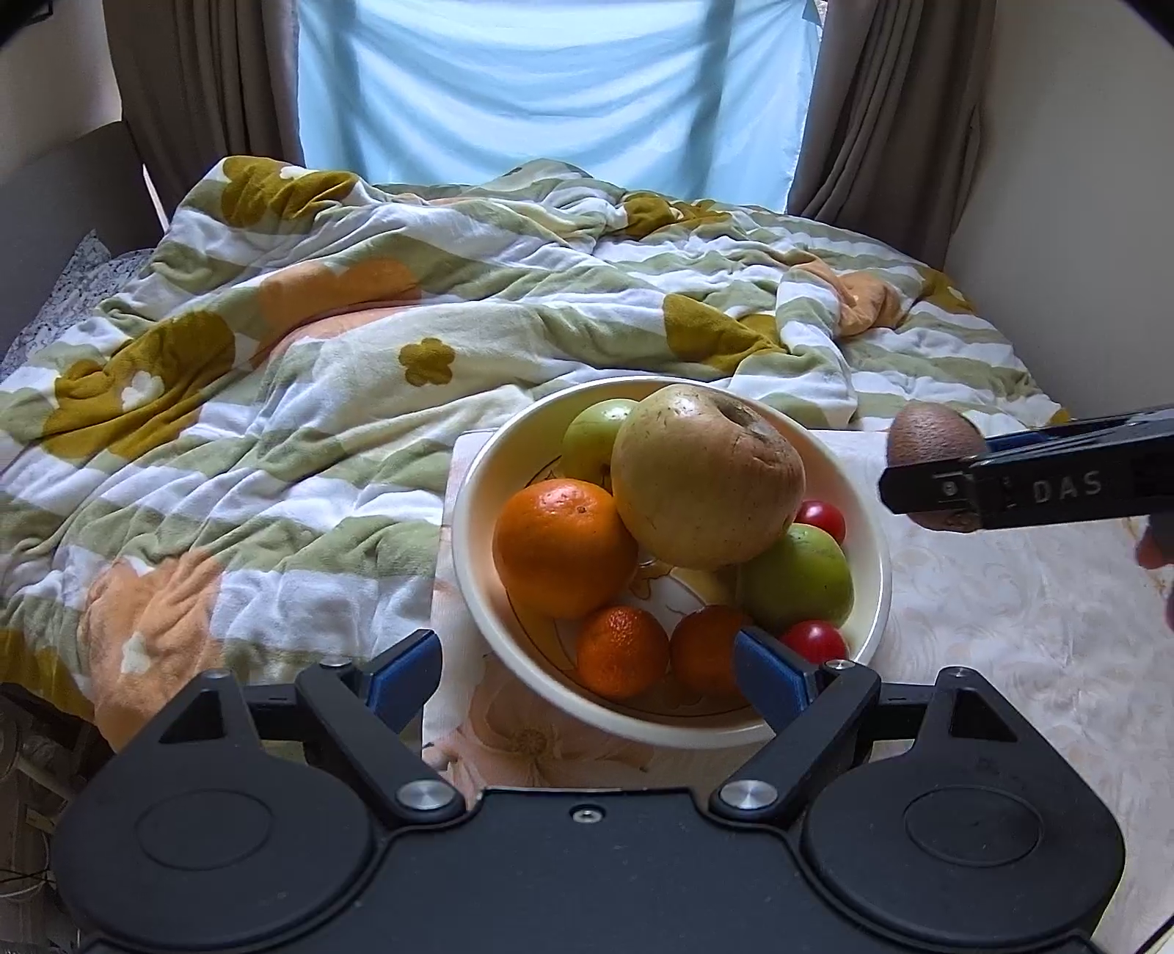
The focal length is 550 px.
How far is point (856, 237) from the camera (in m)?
1.04
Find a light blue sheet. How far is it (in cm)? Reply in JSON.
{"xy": [551, 81], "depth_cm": 99.7}
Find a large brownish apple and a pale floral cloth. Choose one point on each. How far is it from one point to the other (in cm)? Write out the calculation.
Large brownish apple: pixel (705, 478), depth ≈ 16.5 cm
Pale floral cloth: pixel (991, 624), depth ≈ 23.7 cm
Gap in the image plane ≈ 20.0 cm
Depth gap = 23.7 − 16.5 = 7.2 cm
Distance = √(gap in the image plane² + depth gap²) = √(20.0² + 7.2²) = 21.3 cm
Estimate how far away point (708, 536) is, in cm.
17.2
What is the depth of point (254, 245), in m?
0.67
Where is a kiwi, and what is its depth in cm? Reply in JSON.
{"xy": [932, 434], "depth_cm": 17.7}
